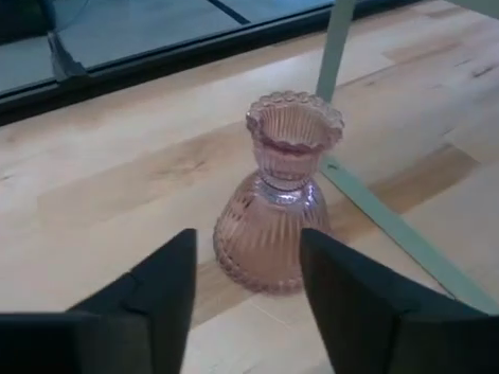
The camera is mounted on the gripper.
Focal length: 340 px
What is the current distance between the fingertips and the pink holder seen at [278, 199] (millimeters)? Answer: 65 mm
